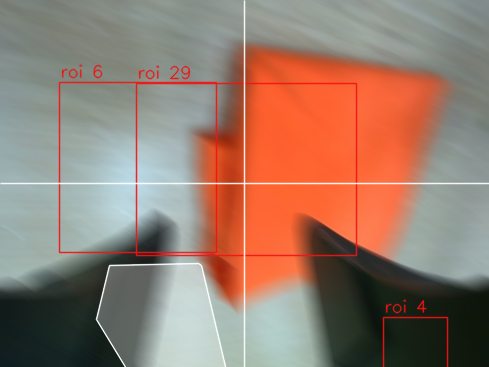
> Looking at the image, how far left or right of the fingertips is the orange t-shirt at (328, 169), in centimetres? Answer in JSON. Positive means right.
{"right_cm": 7.8}
